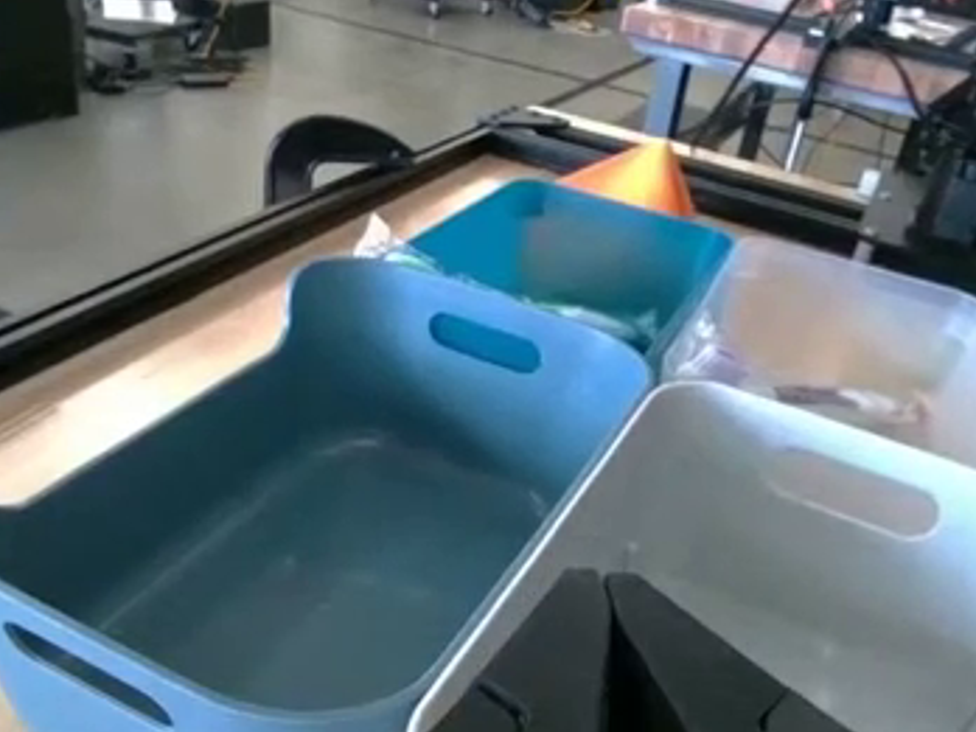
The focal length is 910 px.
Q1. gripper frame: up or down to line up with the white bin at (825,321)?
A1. down

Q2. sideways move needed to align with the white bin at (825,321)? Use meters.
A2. right by 0.156 meters

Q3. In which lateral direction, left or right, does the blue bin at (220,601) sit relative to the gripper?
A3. left

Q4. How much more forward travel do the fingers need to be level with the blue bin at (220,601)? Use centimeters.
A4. about 17.2 centimeters

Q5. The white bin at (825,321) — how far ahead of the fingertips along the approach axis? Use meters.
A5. about 0.392 meters

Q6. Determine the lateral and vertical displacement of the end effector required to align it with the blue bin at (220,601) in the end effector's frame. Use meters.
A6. left by 0.109 meters, then down by 0.089 meters

